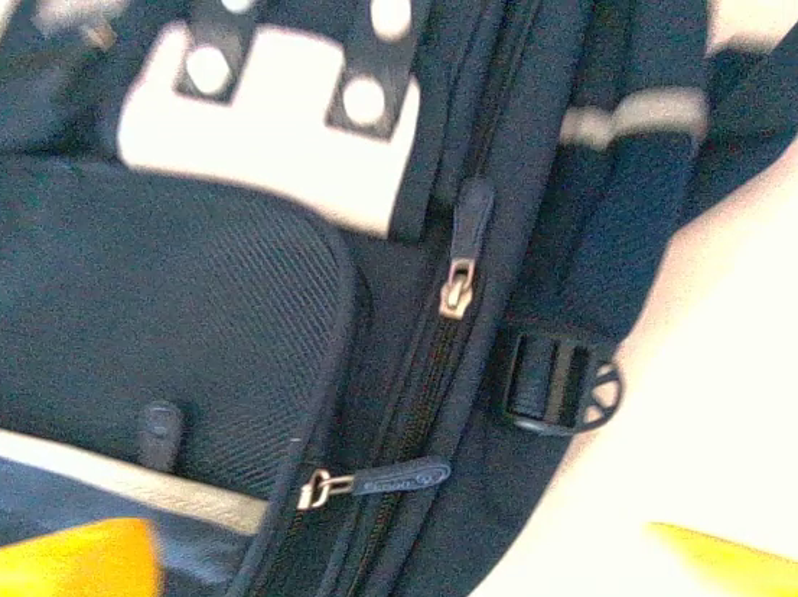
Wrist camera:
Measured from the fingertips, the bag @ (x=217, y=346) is 11 centimetres away.
